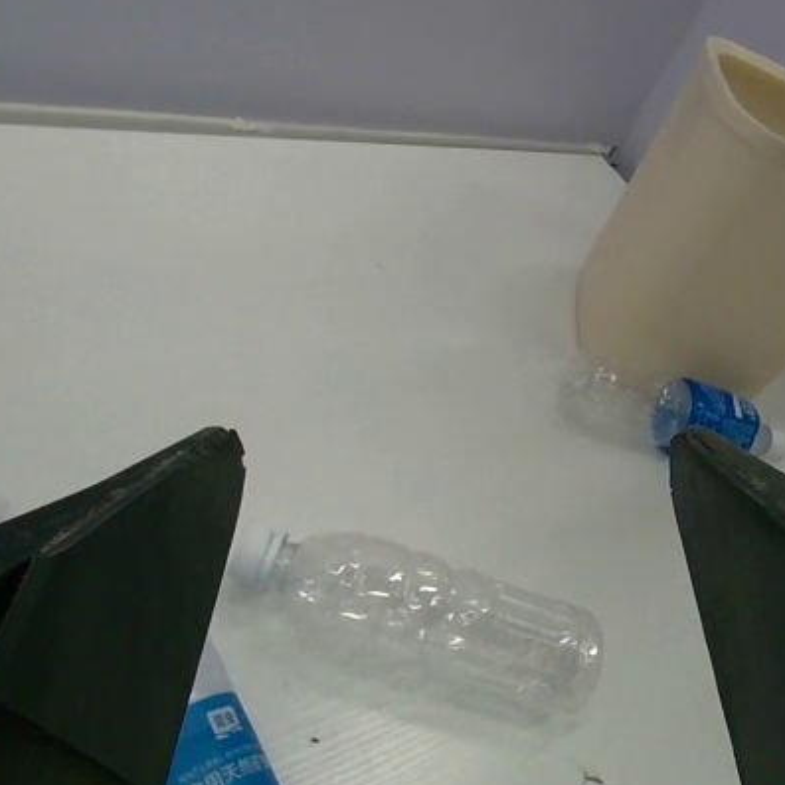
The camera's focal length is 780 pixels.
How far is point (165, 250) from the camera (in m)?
0.59
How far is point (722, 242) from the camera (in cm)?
59.4
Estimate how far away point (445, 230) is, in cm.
77.4
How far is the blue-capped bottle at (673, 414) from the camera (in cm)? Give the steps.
Actual size ≈ 6.0 cm
Opposite edges: (667, 447), (681, 379)
Size in pixels = √((681 - 667)² + (447 - 379)²) = 69 px
Depth = focal length × actual size / size in pixels = 780 × 6.0 / 69 = 67.8 cm
